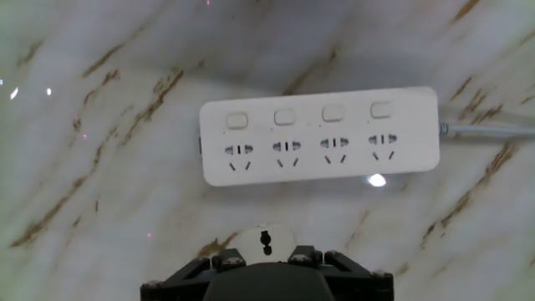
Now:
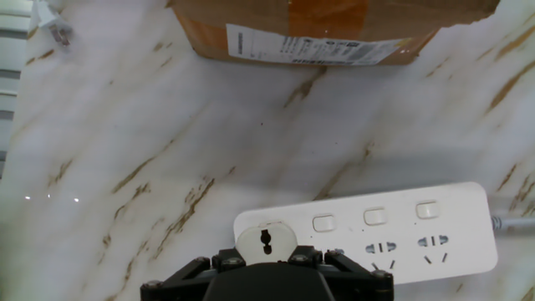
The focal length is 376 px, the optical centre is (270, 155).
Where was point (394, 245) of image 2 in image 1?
[346, 141]
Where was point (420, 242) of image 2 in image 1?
[370, 139]
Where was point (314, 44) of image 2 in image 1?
out of view
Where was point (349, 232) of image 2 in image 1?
[307, 126]
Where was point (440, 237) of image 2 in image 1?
[390, 137]
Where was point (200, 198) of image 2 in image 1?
[168, 89]
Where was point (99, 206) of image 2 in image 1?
[69, 90]
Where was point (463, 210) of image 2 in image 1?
[414, 112]
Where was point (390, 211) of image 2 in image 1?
[347, 109]
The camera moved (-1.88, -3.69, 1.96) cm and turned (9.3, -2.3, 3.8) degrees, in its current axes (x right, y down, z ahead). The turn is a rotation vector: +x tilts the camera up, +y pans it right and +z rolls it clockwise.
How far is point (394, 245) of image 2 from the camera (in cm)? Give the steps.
Match in image 1: (346, 141)
Lens distortion: small
With the camera's turn undone = (346, 141) rotated by (-9.3, 2.3, -3.8) degrees = (363, 197)
Parallax in y = 197 - 245 = -48 px
Pixels from centre = 197 - 155 = 42 px
Depth = (focal length * move down - pixels from centre * move ahead) / parallax = (376 * (-3.69) - 42 * 1.96) / (-48) = (-1387.44 - 82.32) / (-48) = -1469.76 / (-48) = 30.6 cm
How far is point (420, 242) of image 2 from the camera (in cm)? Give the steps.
Match in image 1: (370, 139)
Lens distortion: small
With the camera's turn undone = (370, 139) rotated by (-9.3, 2.3, -3.8) degrees = (388, 193)
Parallax in y = 193 - 242 = -49 px
Pixels from centre = 193 - 155 = 38 px
Depth = (focal length * move down - pixels from centre * move ahead) / parallax = (376 * (-3.69) - 38 * 1.96) / (-49) = (-1387.44 - 74.48) / (-49) = -1461.92 / (-49) = 29.8 cm
